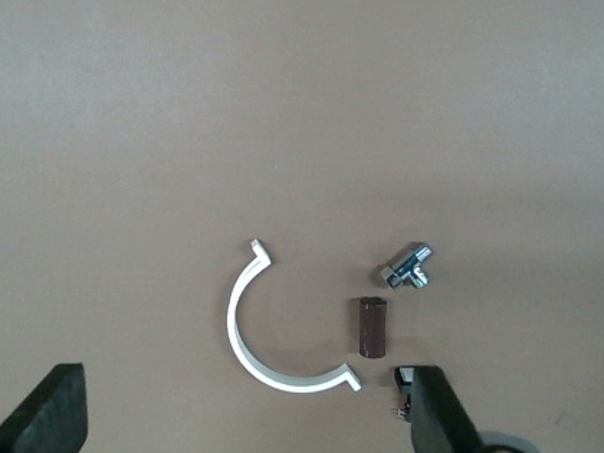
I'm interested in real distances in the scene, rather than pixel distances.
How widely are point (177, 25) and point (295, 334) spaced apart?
35.9cm

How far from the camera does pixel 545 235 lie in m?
0.632

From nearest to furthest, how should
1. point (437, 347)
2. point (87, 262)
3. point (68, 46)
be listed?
1. point (68, 46)
2. point (87, 262)
3. point (437, 347)

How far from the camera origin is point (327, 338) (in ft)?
2.083

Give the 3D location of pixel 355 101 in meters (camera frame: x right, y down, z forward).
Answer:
(0.058, -0.134, 0.592)

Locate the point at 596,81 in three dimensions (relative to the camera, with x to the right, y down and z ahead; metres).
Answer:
(0.321, -0.159, 0.606)

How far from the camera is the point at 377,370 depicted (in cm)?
64.5

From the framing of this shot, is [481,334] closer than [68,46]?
No

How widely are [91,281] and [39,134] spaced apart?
168mm

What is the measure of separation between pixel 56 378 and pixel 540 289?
1.972 feet

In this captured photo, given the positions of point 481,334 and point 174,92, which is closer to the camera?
point 174,92

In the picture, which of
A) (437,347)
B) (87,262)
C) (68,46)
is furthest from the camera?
(437,347)

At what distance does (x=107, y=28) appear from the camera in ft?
1.849

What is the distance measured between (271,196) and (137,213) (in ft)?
0.479

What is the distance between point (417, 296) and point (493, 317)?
91mm

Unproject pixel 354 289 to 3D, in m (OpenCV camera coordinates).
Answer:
(0.058, 0.069, 0.627)

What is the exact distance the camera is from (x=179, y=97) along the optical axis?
0.580 metres

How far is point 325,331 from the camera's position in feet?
2.078

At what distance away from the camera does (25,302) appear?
1.996ft

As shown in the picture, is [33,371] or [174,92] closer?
[174,92]

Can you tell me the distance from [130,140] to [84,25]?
12.9cm

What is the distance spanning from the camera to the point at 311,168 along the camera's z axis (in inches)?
23.69

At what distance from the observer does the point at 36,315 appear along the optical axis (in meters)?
0.612
